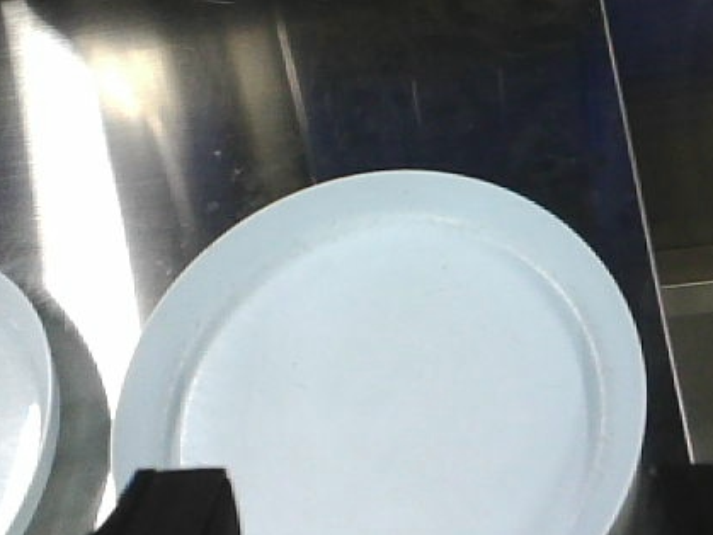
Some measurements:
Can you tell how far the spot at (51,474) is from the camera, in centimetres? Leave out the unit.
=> 32.3
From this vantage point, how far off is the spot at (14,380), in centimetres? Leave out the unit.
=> 34.8
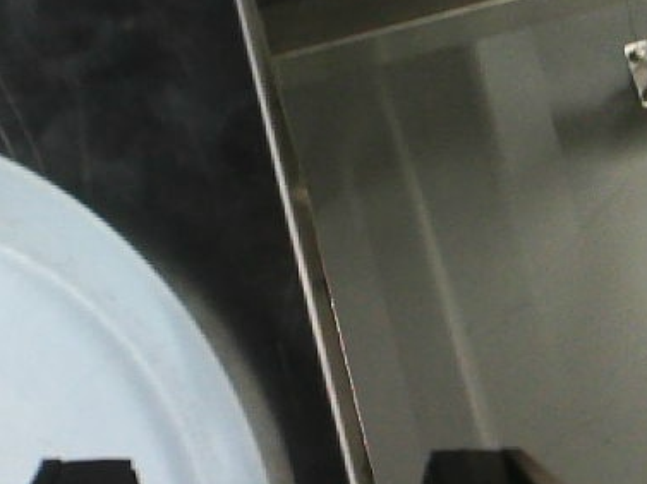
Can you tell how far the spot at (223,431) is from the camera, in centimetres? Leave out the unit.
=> 14.6
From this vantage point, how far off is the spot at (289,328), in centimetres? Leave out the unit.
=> 16.0
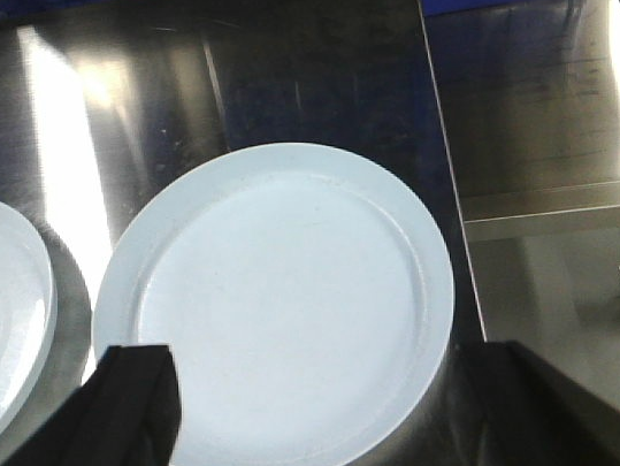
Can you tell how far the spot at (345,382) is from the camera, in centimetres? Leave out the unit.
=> 27.1
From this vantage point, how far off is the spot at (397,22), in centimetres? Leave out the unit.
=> 40.1
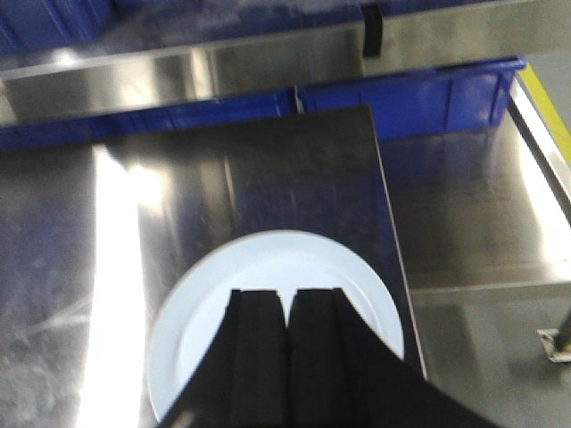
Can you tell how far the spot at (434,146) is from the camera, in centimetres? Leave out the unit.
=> 107.1
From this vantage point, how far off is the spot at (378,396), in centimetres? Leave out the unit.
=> 7.3
